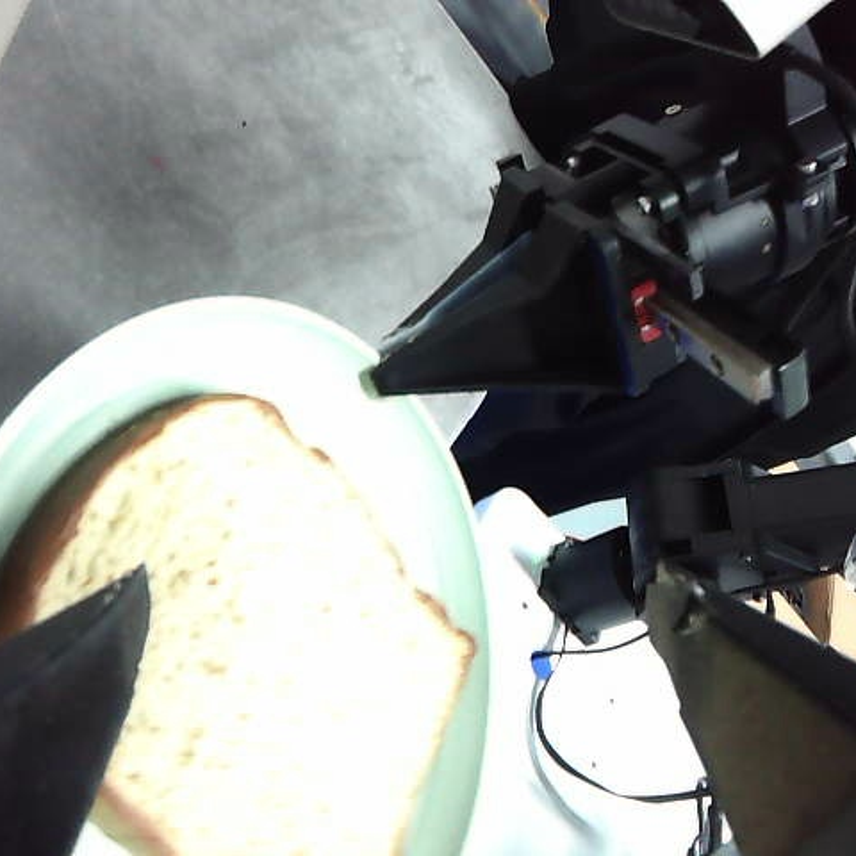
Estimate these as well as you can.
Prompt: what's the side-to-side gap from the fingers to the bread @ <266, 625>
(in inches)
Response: left: 1.4 in

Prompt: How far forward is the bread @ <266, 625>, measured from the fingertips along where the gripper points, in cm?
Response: around 6.6 cm

